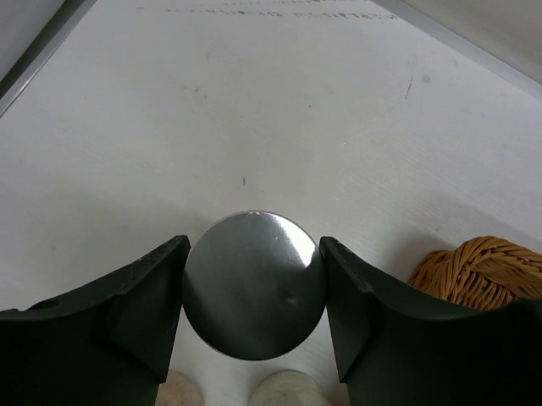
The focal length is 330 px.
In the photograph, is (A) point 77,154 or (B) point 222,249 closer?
(B) point 222,249

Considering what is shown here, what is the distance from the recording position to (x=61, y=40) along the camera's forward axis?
29.3cm

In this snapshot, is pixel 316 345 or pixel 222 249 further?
pixel 316 345

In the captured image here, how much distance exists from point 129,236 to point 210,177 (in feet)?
0.270

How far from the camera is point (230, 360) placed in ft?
0.857

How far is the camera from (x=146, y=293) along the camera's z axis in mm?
97

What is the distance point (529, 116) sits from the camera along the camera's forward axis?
31.9 centimetres

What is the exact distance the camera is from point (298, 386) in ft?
0.800

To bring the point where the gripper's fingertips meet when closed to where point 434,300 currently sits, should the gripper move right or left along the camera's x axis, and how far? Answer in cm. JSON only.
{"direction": "right", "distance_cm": 4.5}

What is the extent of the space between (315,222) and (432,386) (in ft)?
0.750

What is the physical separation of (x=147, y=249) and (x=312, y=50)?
234mm

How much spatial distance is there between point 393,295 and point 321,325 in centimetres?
20.5

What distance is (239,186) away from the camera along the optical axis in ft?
0.931

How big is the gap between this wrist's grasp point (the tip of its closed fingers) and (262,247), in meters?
0.026

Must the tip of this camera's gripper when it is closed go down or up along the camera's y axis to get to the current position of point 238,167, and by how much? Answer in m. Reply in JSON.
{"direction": "up", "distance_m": 0.051}

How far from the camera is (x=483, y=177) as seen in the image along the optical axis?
0.998 feet

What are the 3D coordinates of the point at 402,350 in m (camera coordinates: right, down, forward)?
(0.026, 0.027, 0.061)

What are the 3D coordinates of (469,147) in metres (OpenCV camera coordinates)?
(0.193, -0.057, 0.308)

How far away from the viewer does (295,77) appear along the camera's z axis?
1.000 feet

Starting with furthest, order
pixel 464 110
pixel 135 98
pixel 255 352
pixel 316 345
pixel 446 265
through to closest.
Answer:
1. pixel 464 110
2. pixel 135 98
3. pixel 316 345
4. pixel 446 265
5. pixel 255 352

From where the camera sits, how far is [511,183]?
1.002 feet

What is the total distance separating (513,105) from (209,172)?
301 millimetres

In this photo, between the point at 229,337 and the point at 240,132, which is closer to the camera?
the point at 229,337

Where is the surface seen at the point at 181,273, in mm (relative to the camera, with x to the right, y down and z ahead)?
(-34, 27, 135)

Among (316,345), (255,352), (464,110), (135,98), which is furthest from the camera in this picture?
(464,110)

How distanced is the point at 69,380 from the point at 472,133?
14.04 inches

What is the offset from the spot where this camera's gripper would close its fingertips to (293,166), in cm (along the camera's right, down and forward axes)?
(3.0, -5.3, 14.1)
